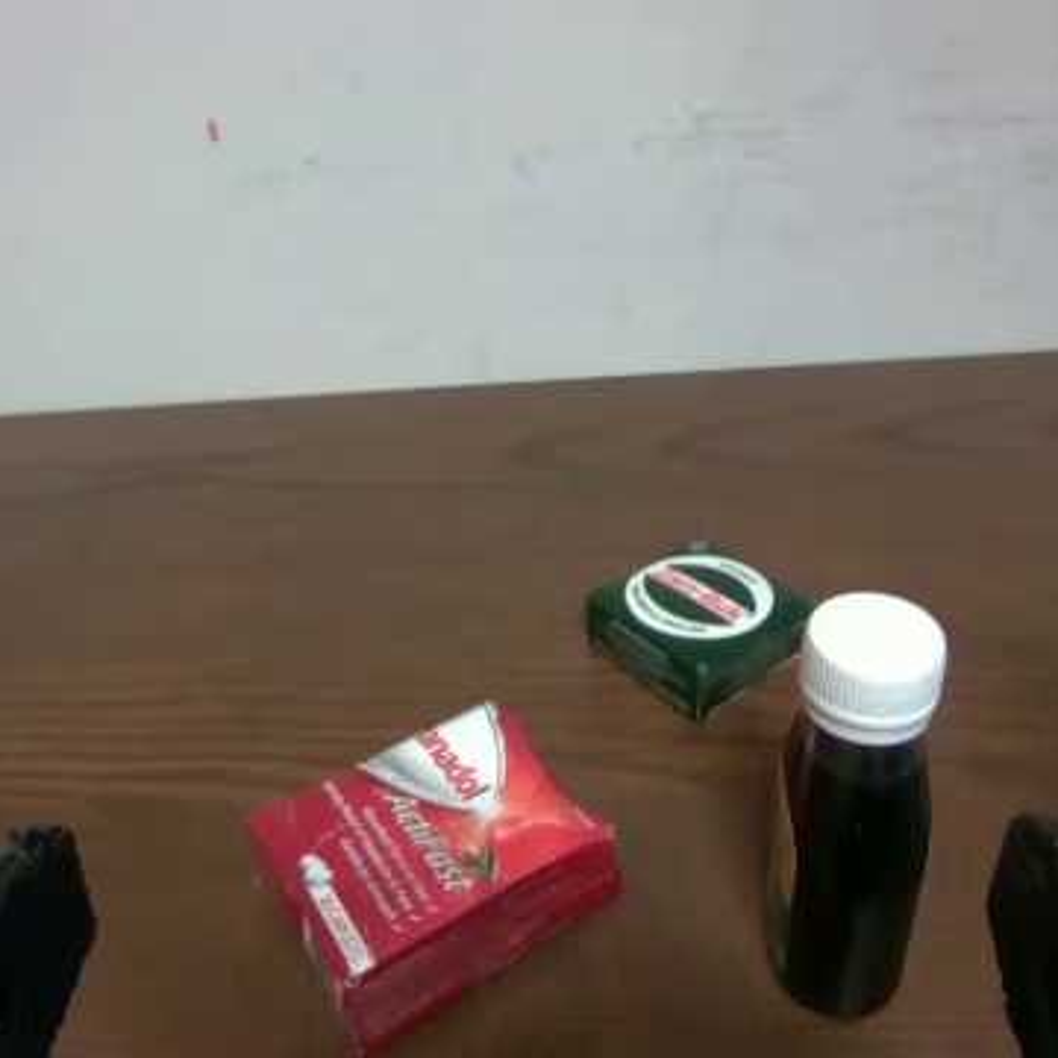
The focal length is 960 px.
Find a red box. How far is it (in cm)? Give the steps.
Location: (433, 856)
Opposite edges: (302, 937), (563, 795)
Apparent size = √((563 − 302)² + (937 − 795)²) = 297 px
True size ≈ 8.1 cm
Distance from the camera = focal length × true size / apparent size = 960 × 8.1 / 297 = 26.2 cm
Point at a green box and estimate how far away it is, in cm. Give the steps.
Location: (695, 621)
Opposite edges: (633, 574), (766, 672)
Apparent size = √((766 − 633)² + (672 − 574)²) = 165 px
True size ≈ 6.4 cm
Distance from the camera = focal length × true size / apparent size = 960 × 6.4 / 165 = 37.2 cm
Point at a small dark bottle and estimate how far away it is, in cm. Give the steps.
Location: (850, 839)
Opposite edges: (778, 798), (927, 813)
Apparent size = √((927 − 778)² + (813 − 798)²) = 150 px
True size ≈ 3.3 cm
Distance from the camera = focal length × true size / apparent size = 960 × 3.3 / 150 = 21.1 cm
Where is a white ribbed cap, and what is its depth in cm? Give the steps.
Location: (871, 642)
Opposite edges: (872, 595), (872, 745)
Apparent size = 745 − 595 = 150 px
True size ≈ 3.4 cm
Distance from the camera = focal length × true size / apparent size = 960 × 3.4 / 150 = 21.8 cm
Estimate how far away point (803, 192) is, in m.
0.56
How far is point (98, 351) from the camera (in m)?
0.64
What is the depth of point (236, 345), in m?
0.63
